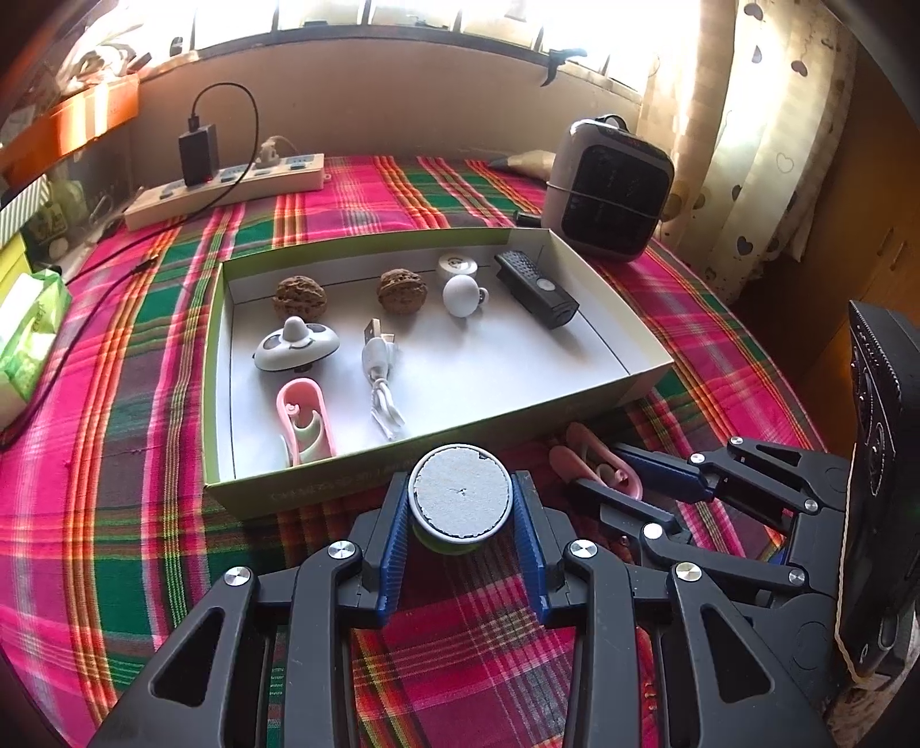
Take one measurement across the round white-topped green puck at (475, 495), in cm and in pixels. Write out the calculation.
True span ~ 3.4 cm
Opposite edges: (409, 505), (513, 491)
Span in pixels = sqrt((513 - 409)**2 + (505 - 491)**2) = 105 px
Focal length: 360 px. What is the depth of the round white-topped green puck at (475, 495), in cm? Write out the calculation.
Depth = focal length * true span / span in pixels = 360 * 3.4 / 105 = 11.7 cm
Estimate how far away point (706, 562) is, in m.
0.083
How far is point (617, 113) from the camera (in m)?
0.481
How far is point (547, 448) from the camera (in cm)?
17.5
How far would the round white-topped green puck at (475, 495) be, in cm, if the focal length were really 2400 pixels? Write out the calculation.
Depth = focal length * true span / span in pixels = 2400 * 3.4 / 105 = 77.7 cm
